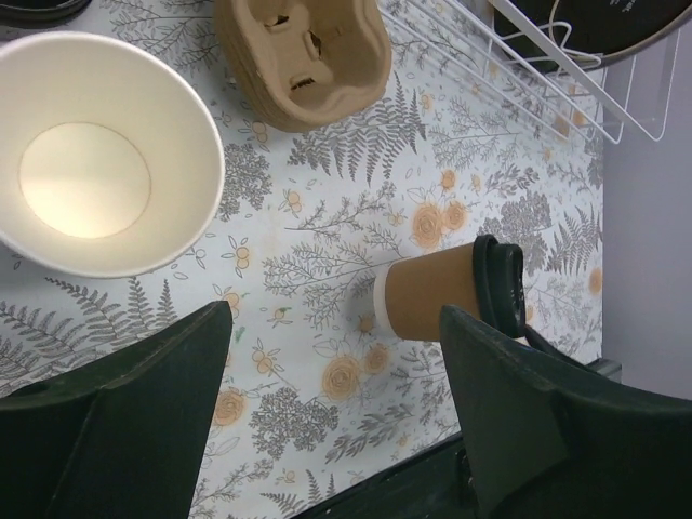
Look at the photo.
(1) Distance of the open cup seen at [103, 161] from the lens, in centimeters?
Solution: It's roughly 22.4 centimeters from the lens.
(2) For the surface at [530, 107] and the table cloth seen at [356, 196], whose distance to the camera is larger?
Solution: It's the surface at [530, 107].
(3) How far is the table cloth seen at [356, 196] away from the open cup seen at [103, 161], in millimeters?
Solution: My estimate is 208 millimeters.
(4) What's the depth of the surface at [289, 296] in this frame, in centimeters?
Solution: Close to 34.6 centimeters.
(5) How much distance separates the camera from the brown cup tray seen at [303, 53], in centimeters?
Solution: Looks like 30.3 centimeters.
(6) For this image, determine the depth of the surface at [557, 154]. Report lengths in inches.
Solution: It's 21.7 inches away.
